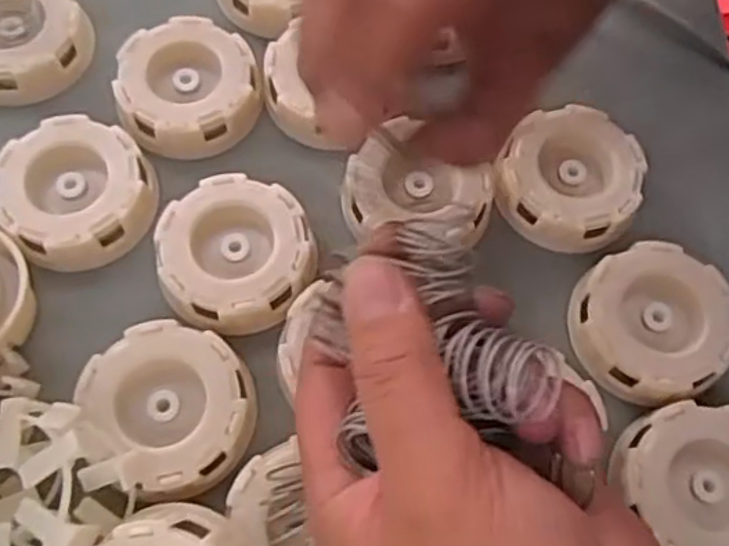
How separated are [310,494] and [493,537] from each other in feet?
0.192

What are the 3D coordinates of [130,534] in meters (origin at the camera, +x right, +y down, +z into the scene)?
(-0.073, 0.082, 0.256)

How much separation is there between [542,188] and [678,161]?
76 millimetres

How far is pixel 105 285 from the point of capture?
0.328m

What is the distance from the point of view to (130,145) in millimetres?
329

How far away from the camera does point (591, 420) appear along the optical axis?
0.714ft

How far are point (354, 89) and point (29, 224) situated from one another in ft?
0.527

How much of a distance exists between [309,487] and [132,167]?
16.3cm

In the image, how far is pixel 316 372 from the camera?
23.6cm

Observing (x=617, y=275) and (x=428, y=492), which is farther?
(x=617, y=275)

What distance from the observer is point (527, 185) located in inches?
13.11

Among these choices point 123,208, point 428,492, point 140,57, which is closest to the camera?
point 428,492

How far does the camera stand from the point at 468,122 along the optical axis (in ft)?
0.805

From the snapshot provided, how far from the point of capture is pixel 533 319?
33.3 cm

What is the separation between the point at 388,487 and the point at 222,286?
5.46 inches

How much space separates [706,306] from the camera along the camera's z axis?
311mm

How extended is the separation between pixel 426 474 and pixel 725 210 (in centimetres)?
23.6

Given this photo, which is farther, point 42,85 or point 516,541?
point 42,85

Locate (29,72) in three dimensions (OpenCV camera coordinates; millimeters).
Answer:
(-144, -87, 345)

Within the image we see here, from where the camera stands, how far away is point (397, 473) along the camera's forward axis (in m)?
0.190

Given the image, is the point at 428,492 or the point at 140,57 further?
the point at 140,57

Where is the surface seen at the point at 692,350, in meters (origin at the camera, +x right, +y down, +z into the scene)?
(0.126, 0.030, 0.304)

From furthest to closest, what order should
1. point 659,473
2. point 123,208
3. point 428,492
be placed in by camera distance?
point 123,208, point 659,473, point 428,492
